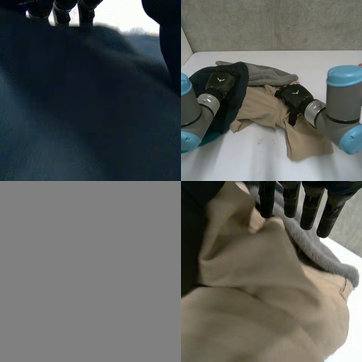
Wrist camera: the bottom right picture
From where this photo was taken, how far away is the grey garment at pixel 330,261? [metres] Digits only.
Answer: 0.287
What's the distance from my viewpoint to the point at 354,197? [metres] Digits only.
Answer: 0.572
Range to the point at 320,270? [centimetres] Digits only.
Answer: 28.8
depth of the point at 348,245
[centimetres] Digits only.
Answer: 61.7
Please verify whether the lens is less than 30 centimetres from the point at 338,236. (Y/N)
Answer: N
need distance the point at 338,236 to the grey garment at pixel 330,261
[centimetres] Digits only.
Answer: 40.9
